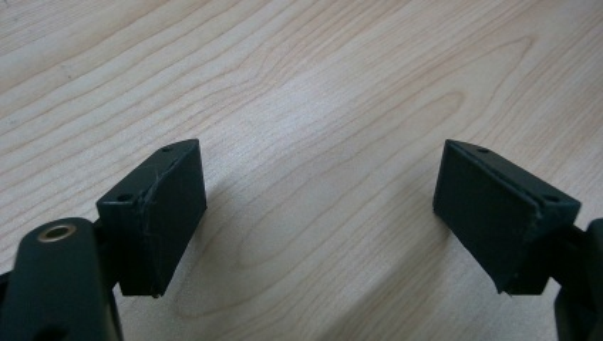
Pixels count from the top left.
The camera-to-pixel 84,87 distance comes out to 4.9 inches.
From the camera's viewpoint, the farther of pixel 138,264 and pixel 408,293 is pixel 408,293.
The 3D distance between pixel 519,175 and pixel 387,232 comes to 1.8 inches.
